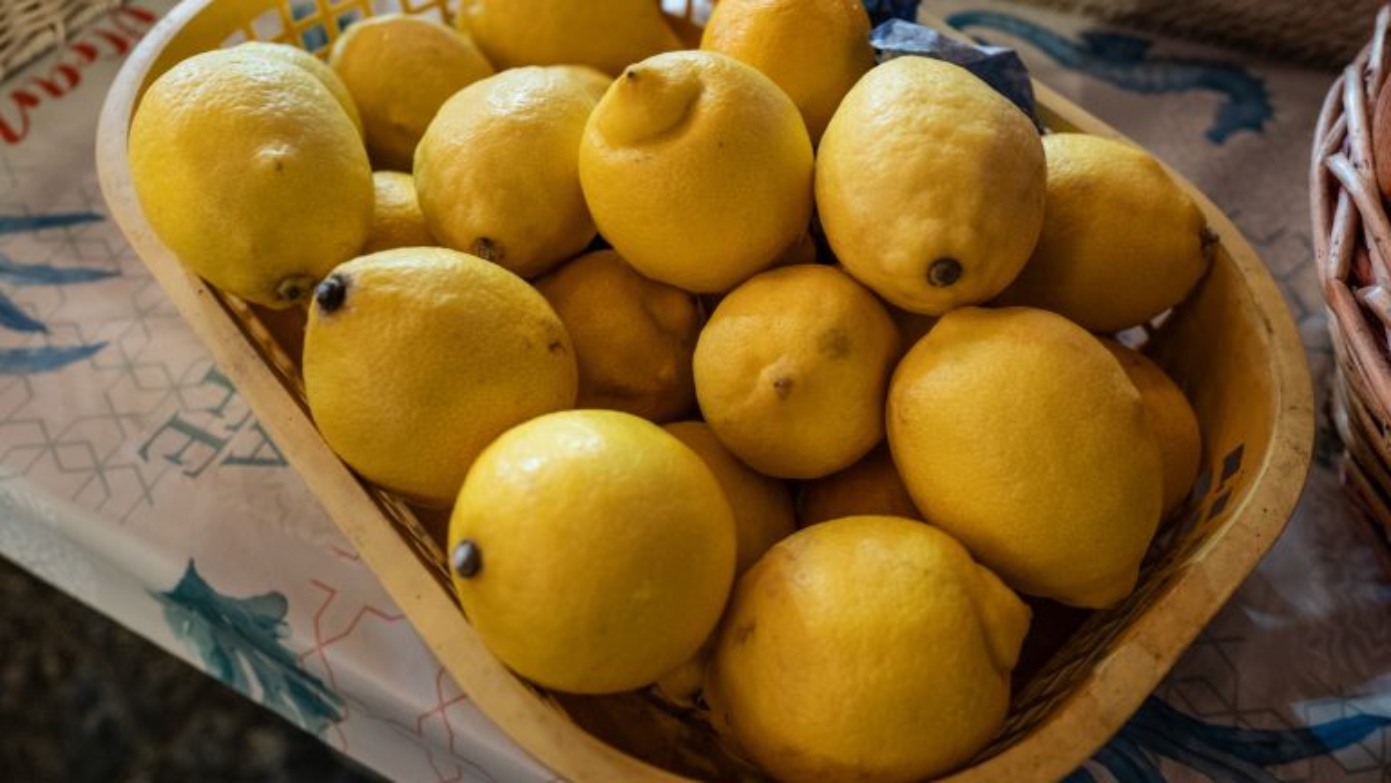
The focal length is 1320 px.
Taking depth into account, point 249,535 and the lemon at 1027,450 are 26.3 cm apart.
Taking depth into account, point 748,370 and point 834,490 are 5.5 cm apart.
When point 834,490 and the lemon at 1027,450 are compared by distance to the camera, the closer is the lemon at 1027,450.
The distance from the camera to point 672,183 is 35.6 cm.
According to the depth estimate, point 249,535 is 44.6 cm from the camera.
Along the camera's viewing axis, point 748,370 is 35.7 cm out.
